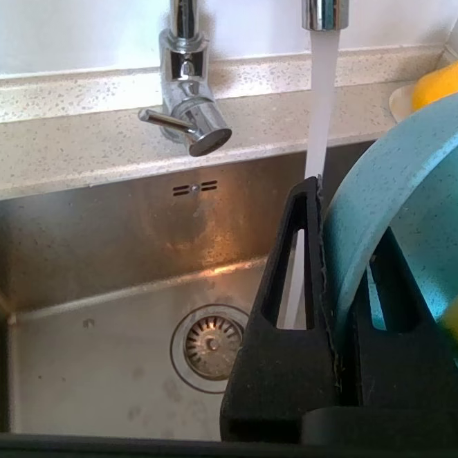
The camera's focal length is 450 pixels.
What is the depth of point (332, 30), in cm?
23.1
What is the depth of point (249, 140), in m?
0.495
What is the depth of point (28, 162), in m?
0.430
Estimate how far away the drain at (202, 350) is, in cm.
56.0
